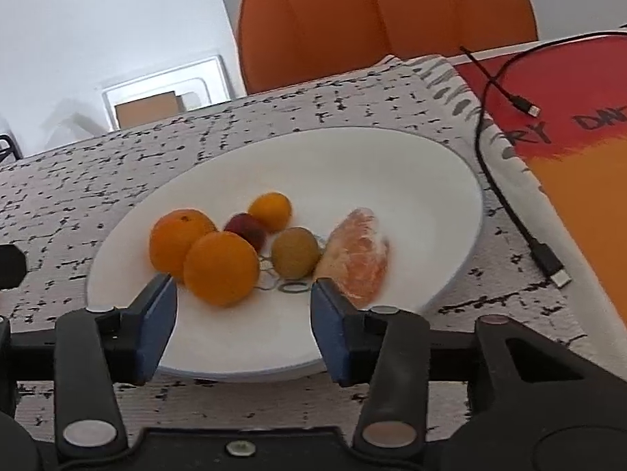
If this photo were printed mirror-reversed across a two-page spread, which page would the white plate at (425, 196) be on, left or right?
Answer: Left.
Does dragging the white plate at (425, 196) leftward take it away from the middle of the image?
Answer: No.
